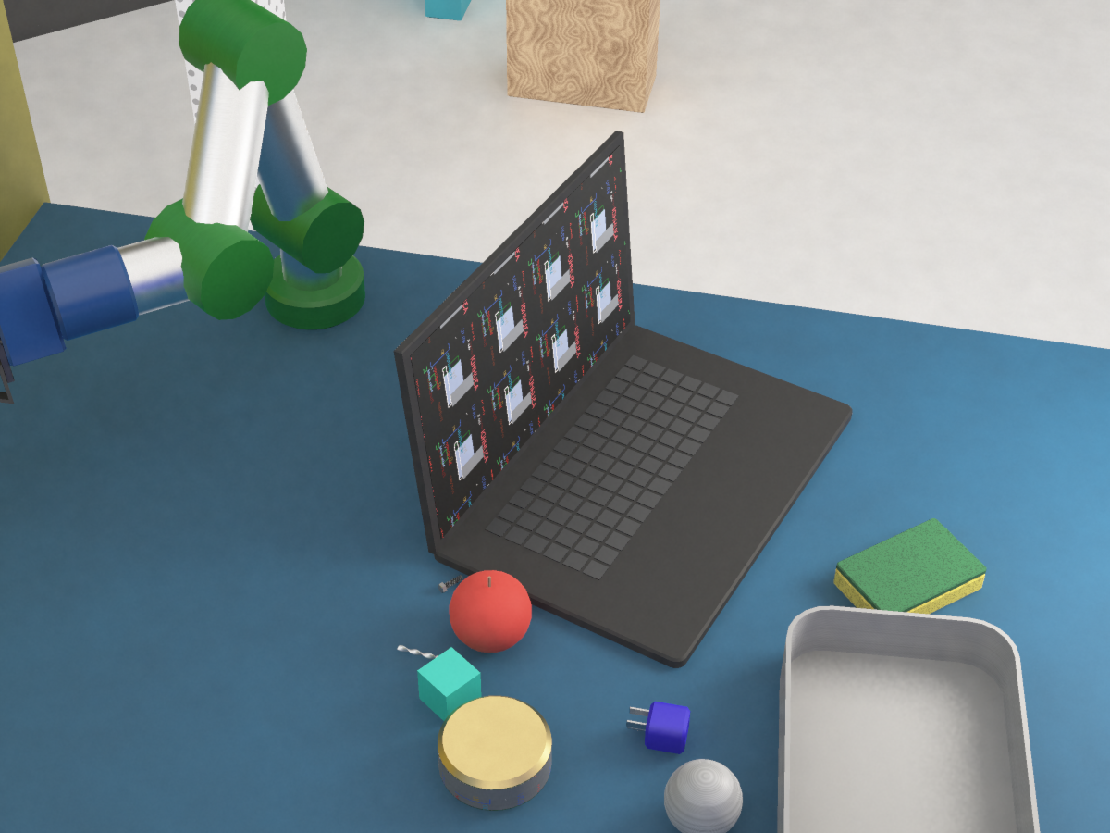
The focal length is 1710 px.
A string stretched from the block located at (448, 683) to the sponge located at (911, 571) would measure 0.4m.
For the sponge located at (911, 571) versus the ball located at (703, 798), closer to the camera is the ball.
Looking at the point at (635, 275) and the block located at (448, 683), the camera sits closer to the block located at (448, 683).
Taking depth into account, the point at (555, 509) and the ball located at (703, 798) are 0.3m apart.
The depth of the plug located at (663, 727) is 1.3m.
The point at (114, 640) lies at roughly 1.4m from the camera.
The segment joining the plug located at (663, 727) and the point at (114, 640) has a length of 0.4m.
